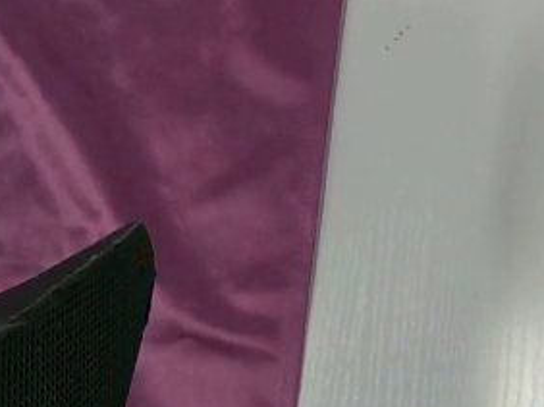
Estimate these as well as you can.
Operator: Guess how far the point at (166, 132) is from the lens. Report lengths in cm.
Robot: 33.4cm
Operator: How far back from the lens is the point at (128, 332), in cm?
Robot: 14.0cm
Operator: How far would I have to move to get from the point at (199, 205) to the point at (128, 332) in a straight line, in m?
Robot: 0.192m
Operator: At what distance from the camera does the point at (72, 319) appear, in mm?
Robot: 115mm
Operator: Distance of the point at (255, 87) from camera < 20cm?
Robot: no
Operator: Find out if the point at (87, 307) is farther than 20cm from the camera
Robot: no
